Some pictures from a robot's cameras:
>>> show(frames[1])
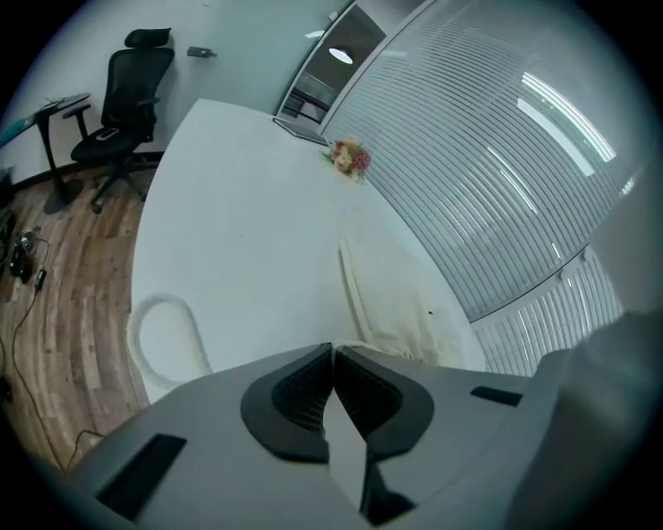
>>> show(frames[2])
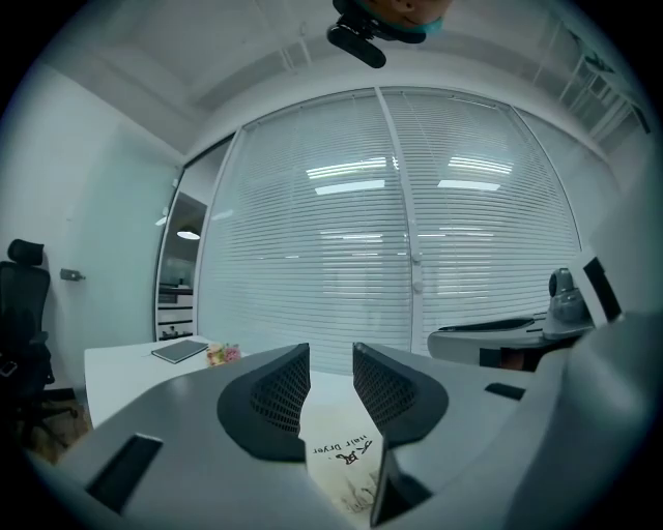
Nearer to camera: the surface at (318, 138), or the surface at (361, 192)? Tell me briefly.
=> The surface at (361, 192).
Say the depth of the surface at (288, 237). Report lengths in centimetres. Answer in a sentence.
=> The depth is 66.3 cm.
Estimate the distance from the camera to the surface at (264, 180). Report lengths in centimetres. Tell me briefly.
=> 77.3 cm or so.
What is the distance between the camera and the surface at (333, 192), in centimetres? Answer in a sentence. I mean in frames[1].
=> It's roughly 30.2 cm from the lens.
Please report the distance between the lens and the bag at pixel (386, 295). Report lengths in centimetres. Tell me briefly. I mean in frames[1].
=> 19.7 cm or so.
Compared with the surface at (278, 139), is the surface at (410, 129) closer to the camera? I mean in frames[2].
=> Yes.
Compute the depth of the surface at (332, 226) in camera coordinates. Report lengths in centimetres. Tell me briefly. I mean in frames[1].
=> Roughly 22.7 cm.
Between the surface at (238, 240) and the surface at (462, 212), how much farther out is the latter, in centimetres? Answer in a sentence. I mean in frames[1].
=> The surface at (462, 212) is farther by 25.2 cm.
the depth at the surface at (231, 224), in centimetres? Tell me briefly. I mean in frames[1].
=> Approximately 13.4 cm.
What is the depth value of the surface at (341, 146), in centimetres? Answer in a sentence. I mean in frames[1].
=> The camera is 39.0 cm from the surface at (341, 146).
